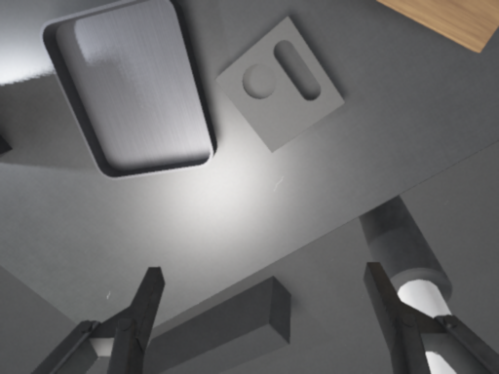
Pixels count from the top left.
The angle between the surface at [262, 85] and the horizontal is 0°.
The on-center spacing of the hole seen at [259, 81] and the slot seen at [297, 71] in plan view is 4 centimeters.
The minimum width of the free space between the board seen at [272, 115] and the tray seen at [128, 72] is 2 centimeters.
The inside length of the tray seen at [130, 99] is 18 centimeters.
